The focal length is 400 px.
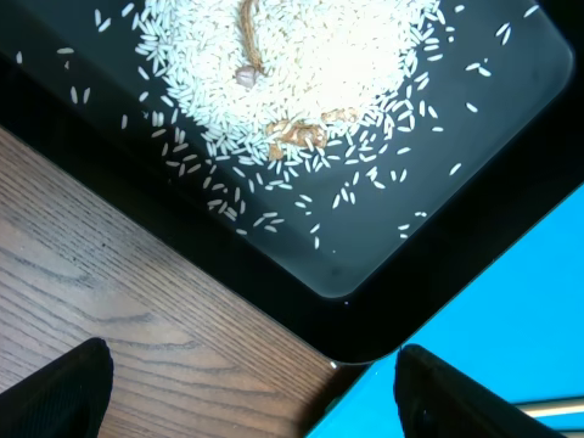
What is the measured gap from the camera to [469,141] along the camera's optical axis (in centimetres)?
19.8

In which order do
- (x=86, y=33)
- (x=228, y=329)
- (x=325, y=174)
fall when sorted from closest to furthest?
1. (x=86, y=33)
2. (x=325, y=174)
3. (x=228, y=329)

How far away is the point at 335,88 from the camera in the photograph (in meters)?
0.178

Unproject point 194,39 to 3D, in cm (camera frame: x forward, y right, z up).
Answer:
(16.1, -4.1, 7.5)

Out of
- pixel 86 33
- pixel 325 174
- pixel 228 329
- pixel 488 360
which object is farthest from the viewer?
pixel 488 360

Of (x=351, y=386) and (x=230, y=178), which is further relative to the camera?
(x=351, y=386)

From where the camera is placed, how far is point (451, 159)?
0.659 ft

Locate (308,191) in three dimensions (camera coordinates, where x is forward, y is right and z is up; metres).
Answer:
(0.195, 0.007, 0.013)

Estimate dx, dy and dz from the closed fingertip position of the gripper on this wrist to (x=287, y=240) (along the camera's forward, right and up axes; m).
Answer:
(0.109, 0.007, 0.023)

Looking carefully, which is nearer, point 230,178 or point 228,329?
point 230,178

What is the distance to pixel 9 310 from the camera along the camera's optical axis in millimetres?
197

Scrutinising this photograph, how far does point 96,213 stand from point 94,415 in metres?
0.125

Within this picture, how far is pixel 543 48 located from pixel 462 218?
83 millimetres

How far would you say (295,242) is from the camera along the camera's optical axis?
0.204 metres

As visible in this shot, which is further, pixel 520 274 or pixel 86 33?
pixel 520 274

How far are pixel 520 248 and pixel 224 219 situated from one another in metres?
0.161

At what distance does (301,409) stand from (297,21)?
0.219 meters

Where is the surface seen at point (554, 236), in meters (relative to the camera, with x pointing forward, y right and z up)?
(0.225, 0.141, -0.010)

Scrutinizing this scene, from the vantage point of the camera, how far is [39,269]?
0.192m

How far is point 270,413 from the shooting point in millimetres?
247

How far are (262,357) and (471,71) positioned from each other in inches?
7.22

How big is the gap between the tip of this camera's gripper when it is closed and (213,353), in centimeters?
14.2

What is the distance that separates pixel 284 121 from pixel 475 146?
9.5 cm

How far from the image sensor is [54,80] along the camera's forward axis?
16.0 centimetres

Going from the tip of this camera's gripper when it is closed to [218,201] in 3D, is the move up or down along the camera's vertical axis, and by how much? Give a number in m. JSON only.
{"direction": "up", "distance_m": 0.043}

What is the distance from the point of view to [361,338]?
19.8 centimetres

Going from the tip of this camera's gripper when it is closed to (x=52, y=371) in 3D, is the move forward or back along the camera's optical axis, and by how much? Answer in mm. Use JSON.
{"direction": "back", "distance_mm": 26}
